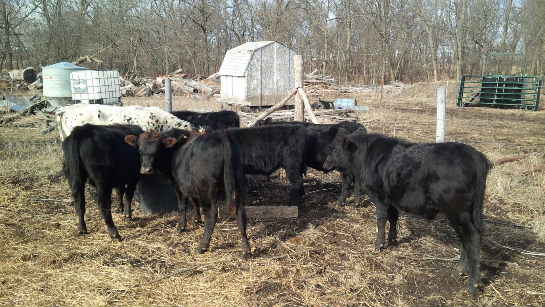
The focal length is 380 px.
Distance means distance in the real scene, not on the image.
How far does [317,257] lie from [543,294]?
2.29m

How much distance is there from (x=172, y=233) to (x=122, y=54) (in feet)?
104

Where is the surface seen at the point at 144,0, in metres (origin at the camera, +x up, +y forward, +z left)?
(14.51, 35.75, 12.24)

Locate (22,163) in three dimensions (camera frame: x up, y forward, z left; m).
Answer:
(-0.20, 7.82, 5.22)

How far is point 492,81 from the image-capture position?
70.9 feet

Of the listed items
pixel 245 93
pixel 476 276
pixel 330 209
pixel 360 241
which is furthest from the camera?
pixel 245 93

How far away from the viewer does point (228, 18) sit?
126 feet

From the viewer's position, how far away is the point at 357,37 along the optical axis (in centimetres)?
3772

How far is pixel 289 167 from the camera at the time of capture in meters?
6.18

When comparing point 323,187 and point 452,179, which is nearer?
point 452,179

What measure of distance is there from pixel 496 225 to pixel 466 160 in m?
2.18

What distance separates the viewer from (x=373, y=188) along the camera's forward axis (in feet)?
15.6

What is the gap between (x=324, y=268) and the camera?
4.26 metres

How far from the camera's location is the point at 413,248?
477 centimetres

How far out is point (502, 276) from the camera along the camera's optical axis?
160 inches

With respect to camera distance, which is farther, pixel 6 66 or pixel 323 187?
pixel 6 66

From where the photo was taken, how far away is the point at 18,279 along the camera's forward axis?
4.00 m

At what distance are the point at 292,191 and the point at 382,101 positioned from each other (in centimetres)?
2019

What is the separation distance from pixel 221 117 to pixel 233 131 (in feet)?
10.5

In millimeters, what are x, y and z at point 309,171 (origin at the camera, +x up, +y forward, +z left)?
(-404, 8273, -810)

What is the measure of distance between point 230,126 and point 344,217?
4.43 meters

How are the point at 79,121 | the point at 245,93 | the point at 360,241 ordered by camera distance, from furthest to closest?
the point at 245,93, the point at 79,121, the point at 360,241

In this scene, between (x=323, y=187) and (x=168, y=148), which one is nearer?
(x=168, y=148)
